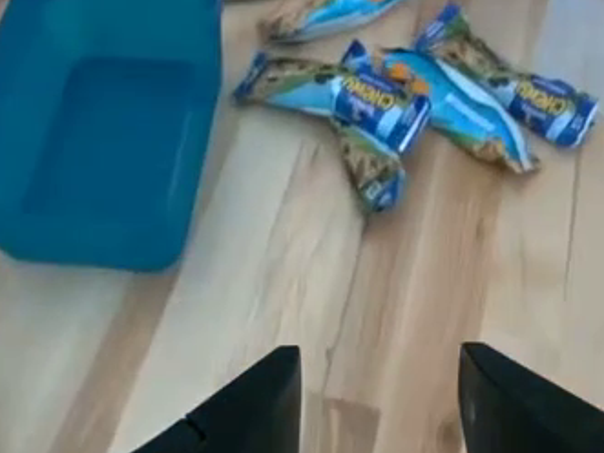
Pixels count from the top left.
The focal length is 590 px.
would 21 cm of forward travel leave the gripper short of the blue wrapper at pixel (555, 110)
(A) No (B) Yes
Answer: B
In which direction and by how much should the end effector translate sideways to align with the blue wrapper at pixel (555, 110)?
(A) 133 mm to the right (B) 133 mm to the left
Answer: A
